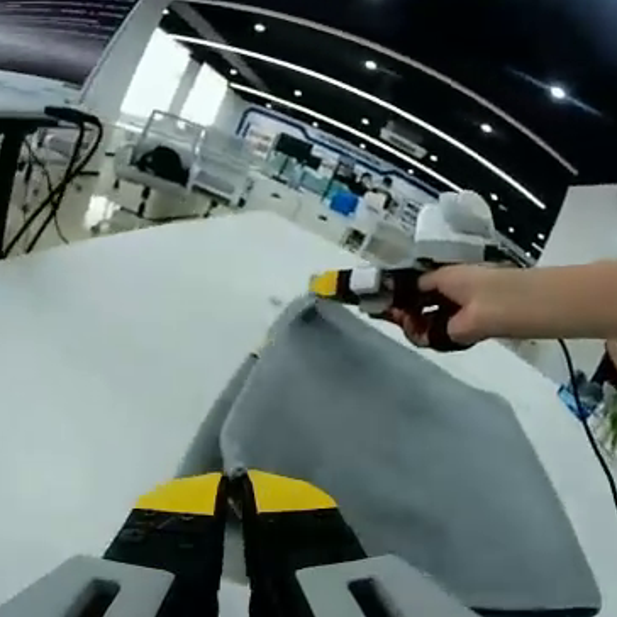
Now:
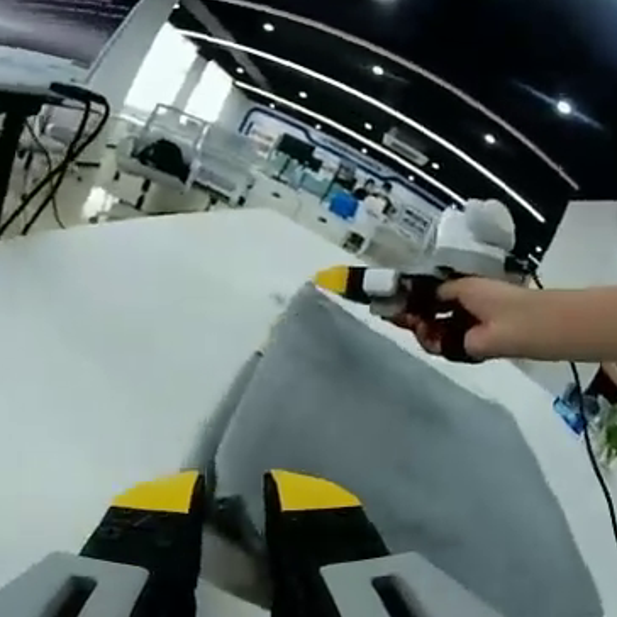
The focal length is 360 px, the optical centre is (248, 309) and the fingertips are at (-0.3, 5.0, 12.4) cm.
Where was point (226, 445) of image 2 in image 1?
[223, 446]
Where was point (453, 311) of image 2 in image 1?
[438, 303]
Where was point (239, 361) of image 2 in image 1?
[235, 363]
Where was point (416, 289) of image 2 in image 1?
[398, 283]
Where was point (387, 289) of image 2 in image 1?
[371, 285]
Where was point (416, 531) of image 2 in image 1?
[408, 523]
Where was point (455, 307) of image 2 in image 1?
[437, 298]
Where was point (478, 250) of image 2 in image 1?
[456, 239]
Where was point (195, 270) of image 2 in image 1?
[193, 279]
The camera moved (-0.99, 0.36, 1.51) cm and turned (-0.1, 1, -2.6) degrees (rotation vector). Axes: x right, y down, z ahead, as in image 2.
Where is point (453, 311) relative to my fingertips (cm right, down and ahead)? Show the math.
Match in image 1: (438, 303)
Lens distortion: too large to triangulate
Depth ~ 28.0 cm
Right of the camera ~ 18.0 cm
Down from the camera ~ 0.1 cm
Offset = (right, down, depth) - fingertips = (18.0, 0.1, 28.0) - (-0.3, 5.0, 12.4) = (18.3, -4.9, 15.6) cm
If I closed now, would that point be between the fingertips? no
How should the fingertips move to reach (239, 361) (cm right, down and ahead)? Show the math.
Match in image 1: (235, 363)
Lens distortion: small
Without the rotation = (235, 363) rotated by (0.1, -1, 2.6) degrees = (226, 362)
Parallax in x = 226 - 239 = -13 px
Pixels from centre = 226 - 248 = -22 px
Depth = (focal length * move right - pixels from centre * move ahead) / parallax = (360 * (-0.99) - (-22) * 1.51) / (-13) = (-356.4 - (-33.22)) / (-13) = -323.18 / (-13) = 24.9 cm
Right of the camera = (x - centre x) * depth / focal length = (239 - 248) * 24.9 / 360 = -0.6 cm
Down from the camera = (y - centre y) * depth / focal length = (361 - 309) * 24.9 / 360 = 3.6 cm
Offset = (right, down, depth) - fingertips = (-0.6, 3.6, 24.9) - (-0.3, 5.0, 12.4) = (-0.3, -1.4, 12.5) cm
If I closed now, would that point be between the fingertips? no
